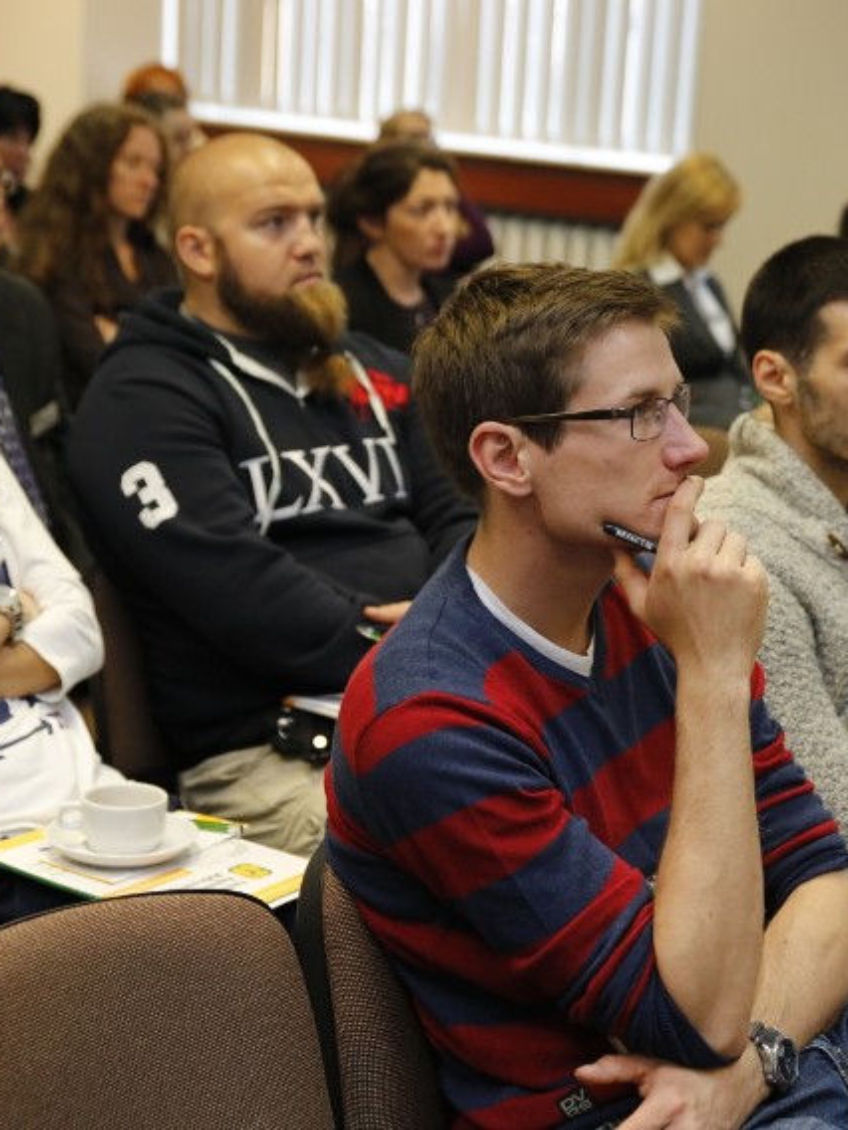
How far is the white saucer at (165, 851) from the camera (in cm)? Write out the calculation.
Opposite edges: (45, 840), (200, 838)
Actual span ≈ 17.2 cm
Span in the image = √((200 − 45)² + (840 − 838)²) = 155 px
Focal length ≈ 1700 px
Depth = focal length × actual span / span in the image = 1700 × 17.2 / 155 = 188.6 cm
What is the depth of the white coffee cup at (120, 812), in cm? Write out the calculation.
Opposite edges: (73, 810), (168, 810)
Actual span ≈ 10.3 cm
Span in the image = 168 − 73 = 95 px
Depth = focal length × actual span / span in the image = 1700 × 10.3 / 95 = 184.3 cm
